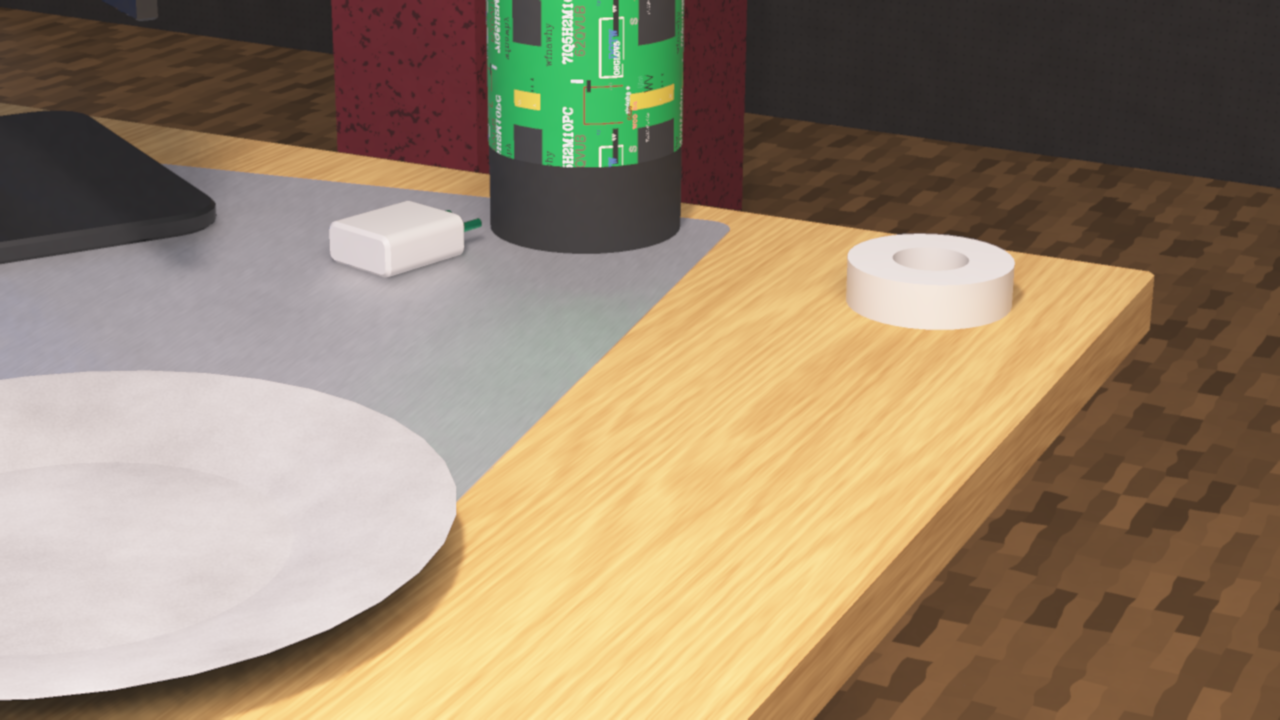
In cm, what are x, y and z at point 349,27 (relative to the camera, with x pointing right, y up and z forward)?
(-32.0, 36.7, 255.7)

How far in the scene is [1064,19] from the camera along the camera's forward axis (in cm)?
363.7

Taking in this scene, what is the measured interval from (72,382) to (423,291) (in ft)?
0.625

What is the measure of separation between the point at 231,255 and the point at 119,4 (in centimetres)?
18.1

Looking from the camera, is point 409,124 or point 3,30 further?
point 3,30

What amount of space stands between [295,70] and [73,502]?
3544 millimetres

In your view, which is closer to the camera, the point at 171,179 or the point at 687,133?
the point at 171,179

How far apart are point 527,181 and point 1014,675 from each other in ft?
3.856

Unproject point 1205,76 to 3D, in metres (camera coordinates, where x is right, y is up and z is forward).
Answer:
(0.867, 0.435, 3.555)

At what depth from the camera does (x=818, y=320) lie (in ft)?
3.123

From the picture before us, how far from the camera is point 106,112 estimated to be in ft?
12.914

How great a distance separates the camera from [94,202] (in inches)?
41.93

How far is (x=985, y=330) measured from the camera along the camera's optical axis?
3.090 feet

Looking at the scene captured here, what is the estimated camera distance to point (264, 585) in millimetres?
706

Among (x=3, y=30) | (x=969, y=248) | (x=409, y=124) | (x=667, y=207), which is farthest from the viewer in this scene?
(x=3, y=30)

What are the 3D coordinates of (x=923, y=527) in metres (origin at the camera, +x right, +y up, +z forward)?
(0.094, -0.055, 0.766)

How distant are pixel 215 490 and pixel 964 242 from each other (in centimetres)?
36.6

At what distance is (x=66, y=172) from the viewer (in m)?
1.112

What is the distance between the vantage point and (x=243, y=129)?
151.09 inches

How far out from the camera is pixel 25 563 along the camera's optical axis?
720mm

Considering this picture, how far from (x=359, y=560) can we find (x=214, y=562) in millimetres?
50

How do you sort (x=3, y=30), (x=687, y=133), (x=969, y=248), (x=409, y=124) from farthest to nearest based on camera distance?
(x=3, y=30)
(x=687, y=133)
(x=409, y=124)
(x=969, y=248)

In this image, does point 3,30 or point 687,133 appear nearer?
point 687,133
